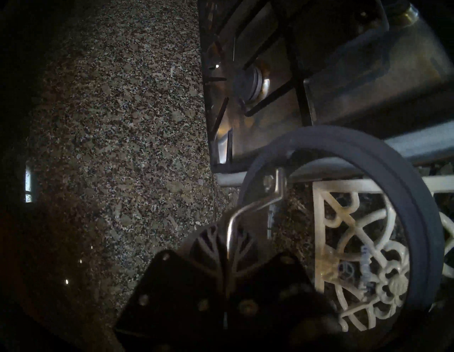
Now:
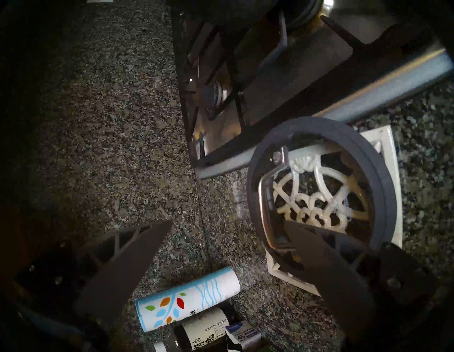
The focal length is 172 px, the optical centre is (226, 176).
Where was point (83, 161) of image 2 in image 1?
[81, 155]
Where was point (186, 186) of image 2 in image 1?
[201, 192]
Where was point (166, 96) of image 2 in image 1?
[186, 84]
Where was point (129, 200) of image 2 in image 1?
[134, 205]
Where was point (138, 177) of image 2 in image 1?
[146, 178]
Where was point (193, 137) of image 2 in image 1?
[216, 134]
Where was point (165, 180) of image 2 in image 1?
[177, 183]
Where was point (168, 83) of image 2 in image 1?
[188, 69]
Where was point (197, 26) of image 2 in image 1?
[235, 0]
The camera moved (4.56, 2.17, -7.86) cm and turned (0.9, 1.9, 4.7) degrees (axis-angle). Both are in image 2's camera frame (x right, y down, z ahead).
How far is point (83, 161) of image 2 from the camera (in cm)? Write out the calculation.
In image 1: (81, 155)
Lens distortion: too large to triangulate
Estimated depth ≈ 37.4 cm
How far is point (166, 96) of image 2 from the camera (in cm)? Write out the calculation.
In image 1: (186, 84)
Lens distortion: small
Without the rotation = (186, 84) rotated by (-0.9, -1.9, -4.7) degrees = (173, 90)
Shift in x = 173 − 166 = 7 px, too small to triangulate
Estimated depth ≈ 51.2 cm
